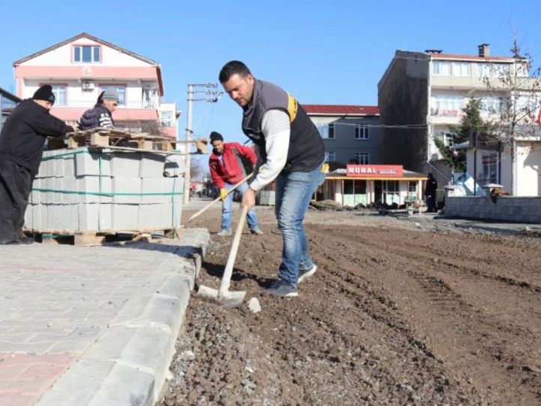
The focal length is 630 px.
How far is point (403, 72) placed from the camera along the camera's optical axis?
5471cm

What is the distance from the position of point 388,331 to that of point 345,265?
3277mm

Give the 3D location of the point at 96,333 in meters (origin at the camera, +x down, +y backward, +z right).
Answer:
(0.69, -3.31, -0.92)

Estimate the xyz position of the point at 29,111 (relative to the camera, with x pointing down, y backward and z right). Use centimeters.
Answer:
(-118, -809, -310)

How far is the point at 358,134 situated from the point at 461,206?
41243mm

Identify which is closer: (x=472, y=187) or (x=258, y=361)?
(x=258, y=361)

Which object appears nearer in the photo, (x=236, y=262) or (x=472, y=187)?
(x=236, y=262)

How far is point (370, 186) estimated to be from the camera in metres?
47.9

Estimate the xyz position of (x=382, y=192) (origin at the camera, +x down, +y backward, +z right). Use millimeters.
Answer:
(-766, -48186, 8424)

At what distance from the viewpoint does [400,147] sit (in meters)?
56.2

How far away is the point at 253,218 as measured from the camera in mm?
11652

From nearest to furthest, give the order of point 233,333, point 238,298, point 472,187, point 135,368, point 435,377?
1. point 135,368
2. point 435,377
3. point 233,333
4. point 238,298
5. point 472,187

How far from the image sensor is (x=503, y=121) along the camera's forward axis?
26902 millimetres

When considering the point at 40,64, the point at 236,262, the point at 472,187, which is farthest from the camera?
the point at 40,64

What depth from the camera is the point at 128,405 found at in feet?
7.69

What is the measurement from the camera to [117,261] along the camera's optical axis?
6386 millimetres

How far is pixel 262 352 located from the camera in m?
3.73

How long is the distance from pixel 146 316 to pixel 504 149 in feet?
85.6

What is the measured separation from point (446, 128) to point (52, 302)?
49709 mm

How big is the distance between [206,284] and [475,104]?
141 feet

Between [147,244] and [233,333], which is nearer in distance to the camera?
[233,333]

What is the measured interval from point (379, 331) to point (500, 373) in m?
0.98

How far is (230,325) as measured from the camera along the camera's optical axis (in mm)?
4201
